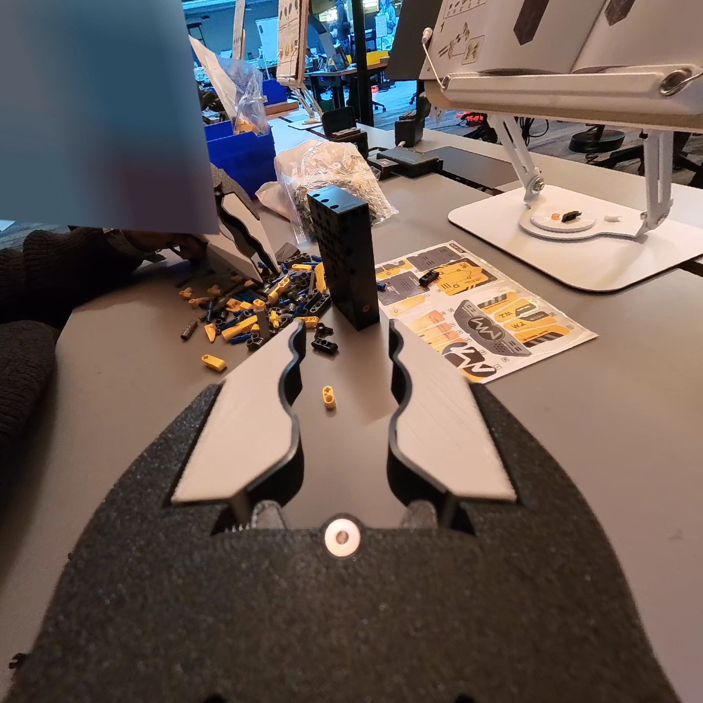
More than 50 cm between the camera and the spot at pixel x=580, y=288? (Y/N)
N
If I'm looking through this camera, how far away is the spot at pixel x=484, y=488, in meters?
0.064 m
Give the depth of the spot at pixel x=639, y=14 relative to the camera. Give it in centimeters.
16.8 cm
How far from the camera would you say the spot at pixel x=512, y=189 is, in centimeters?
43.7 cm
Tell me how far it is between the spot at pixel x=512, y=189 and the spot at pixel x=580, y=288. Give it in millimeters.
258 mm
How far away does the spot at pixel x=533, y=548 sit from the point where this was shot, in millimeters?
54 mm
